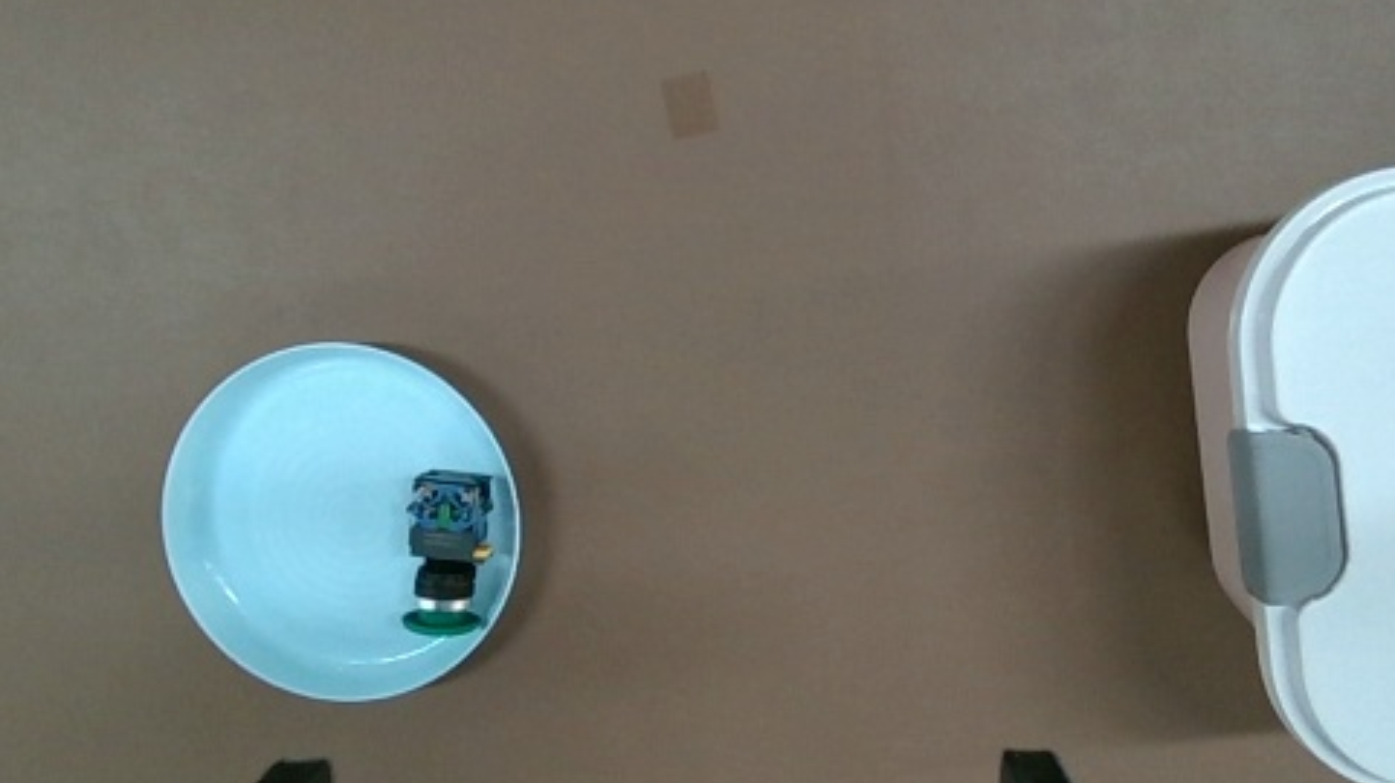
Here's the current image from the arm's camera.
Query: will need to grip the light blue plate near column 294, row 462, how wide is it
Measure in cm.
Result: Probably around 18.4 cm.
